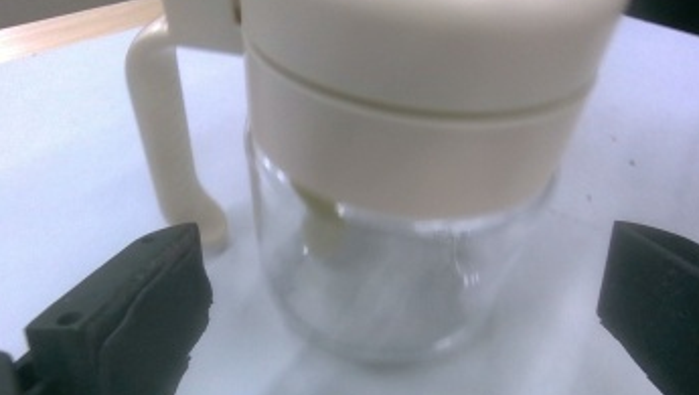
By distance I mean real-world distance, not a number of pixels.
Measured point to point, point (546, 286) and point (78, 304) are 16 cm apart.
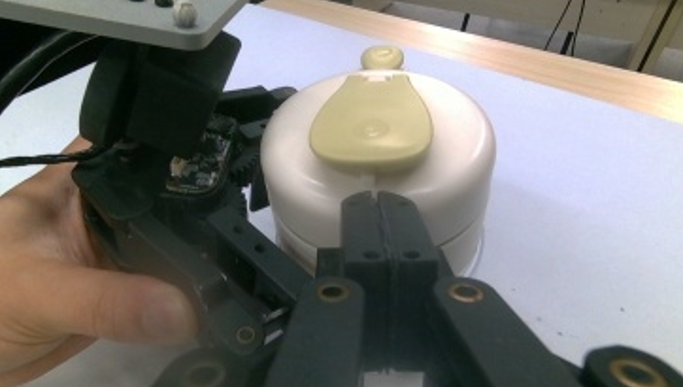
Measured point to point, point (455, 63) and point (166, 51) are 32 cm apart.
